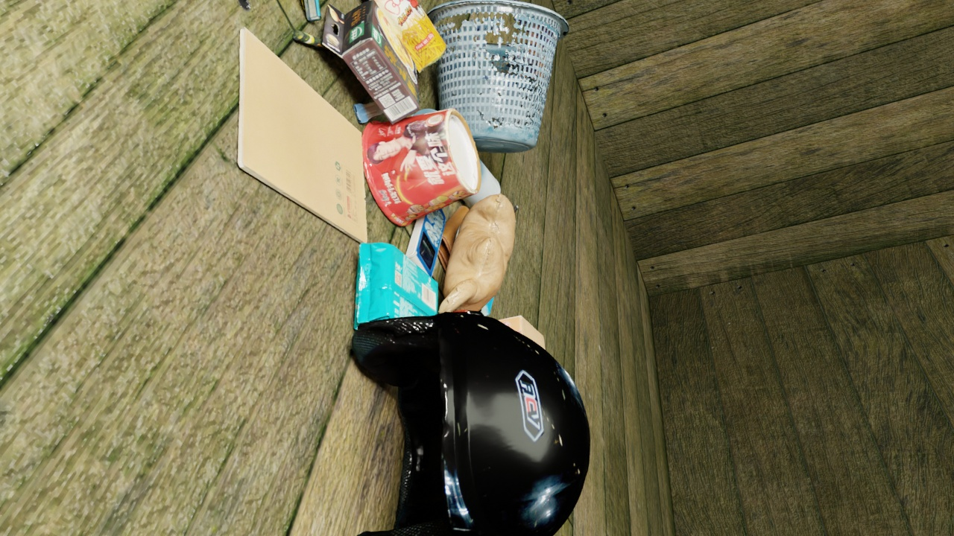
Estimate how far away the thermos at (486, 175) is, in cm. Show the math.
Opposite edges: (430, 108), (482, 200)
Real size parallel to the image plane ~ 15.8 cm
Size in pixels = sqrt((482 - 430)**2 + (200 - 108)**2) = 106 px
Focal length ~ 680 px
Depth = focal length * real size / size in pixels = 680 * 15.8 / 106 = 101.4 cm
